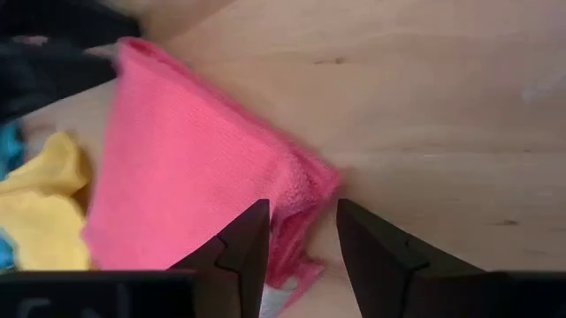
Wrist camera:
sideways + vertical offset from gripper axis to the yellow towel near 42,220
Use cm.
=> 23.6cm left, then 9.0cm down
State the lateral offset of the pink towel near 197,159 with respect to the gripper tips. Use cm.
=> 5.7cm left
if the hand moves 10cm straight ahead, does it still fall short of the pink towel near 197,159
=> no
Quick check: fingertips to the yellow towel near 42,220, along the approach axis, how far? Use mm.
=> approx. 132mm
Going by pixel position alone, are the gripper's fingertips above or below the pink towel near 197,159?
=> below
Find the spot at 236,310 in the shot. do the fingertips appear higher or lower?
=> higher
